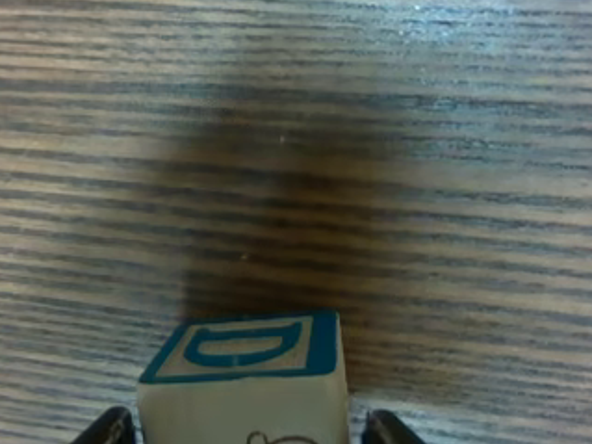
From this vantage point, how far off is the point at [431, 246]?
11.0 cm
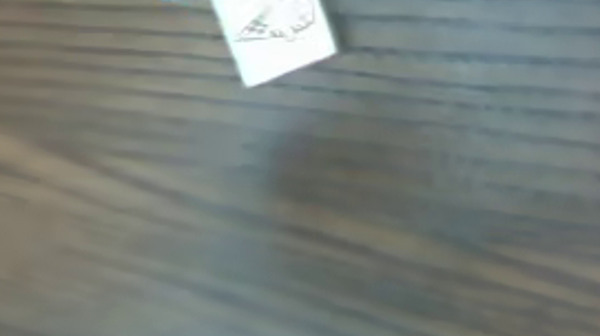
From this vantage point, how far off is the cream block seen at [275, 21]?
21.0 cm
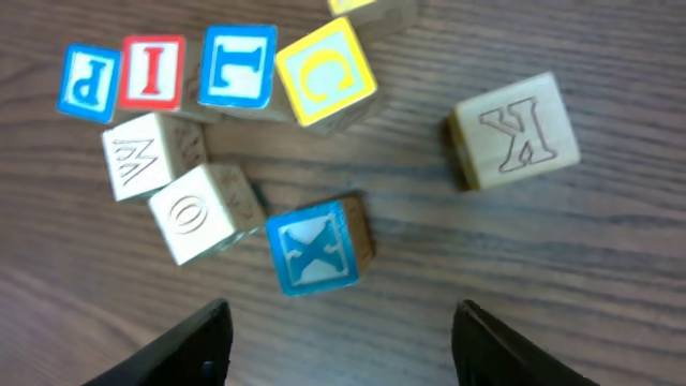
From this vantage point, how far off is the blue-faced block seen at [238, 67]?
13.0 cm
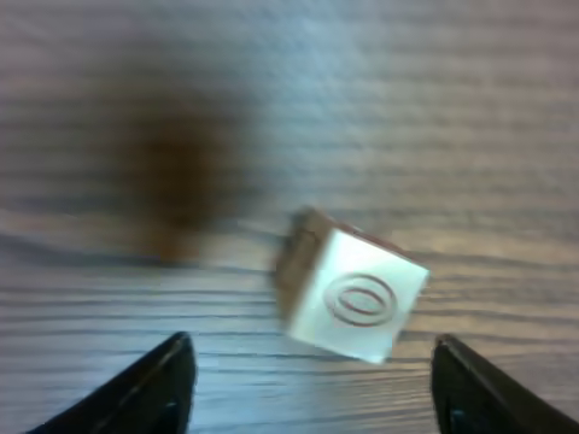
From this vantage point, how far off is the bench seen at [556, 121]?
13.6 cm
